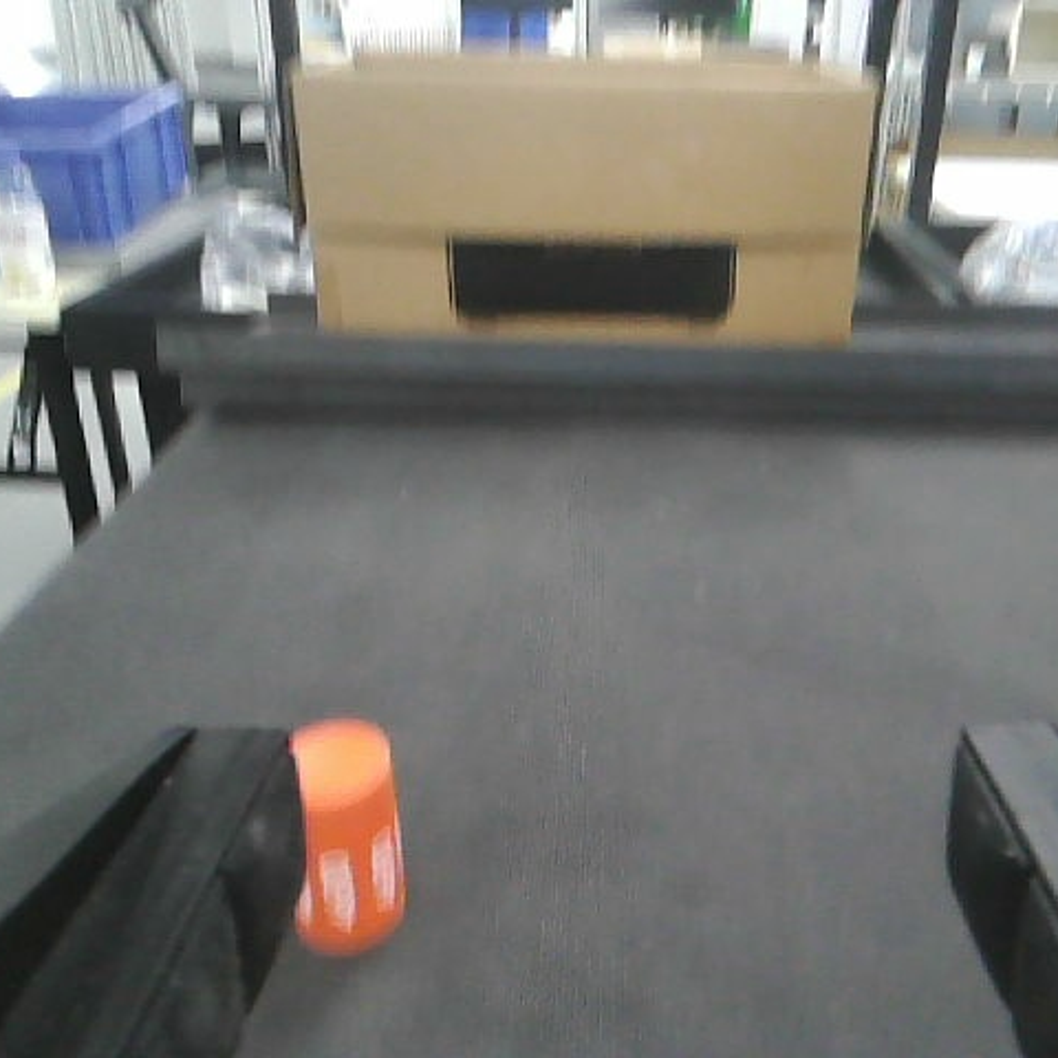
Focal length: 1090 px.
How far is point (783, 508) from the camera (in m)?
0.798
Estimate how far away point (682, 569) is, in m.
0.714
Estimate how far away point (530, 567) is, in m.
0.712
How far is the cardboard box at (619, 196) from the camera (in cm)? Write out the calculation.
Physical size ≈ 44.7 cm
Opposite edges: (302, 189), (862, 202)
Size in the image = √((862 - 302)² + (202 - 189)²) = 560 px
Depth = focal length · physical size / size in the image = 1090 · 44.7 / 560 = 87.0 cm
